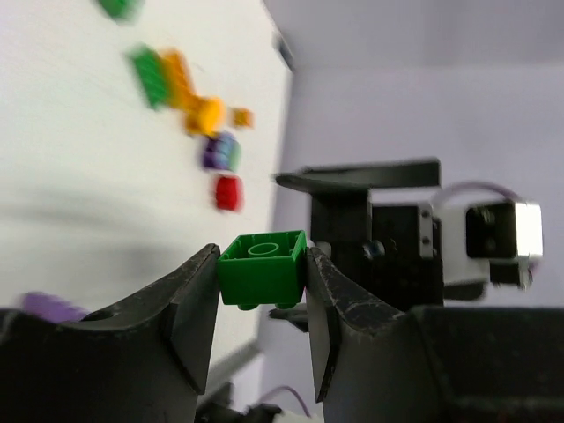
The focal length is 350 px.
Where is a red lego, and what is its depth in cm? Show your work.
Location: (227, 185)
Edge pixels: (228, 176), (228, 210)
Span in the image = 210 - 176 = 34 px
Actual span ≈ 5.5 cm
Distance from the camera = focal length × actual span / span in the image = 350 × 5.5 / 34 = 56.6 cm
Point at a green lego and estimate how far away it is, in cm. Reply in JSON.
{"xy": [261, 269], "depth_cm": 12.9}
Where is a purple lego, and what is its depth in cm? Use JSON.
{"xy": [46, 306], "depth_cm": 28.0}
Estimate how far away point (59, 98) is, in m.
0.298
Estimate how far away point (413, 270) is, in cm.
25.7
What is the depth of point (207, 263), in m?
0.120
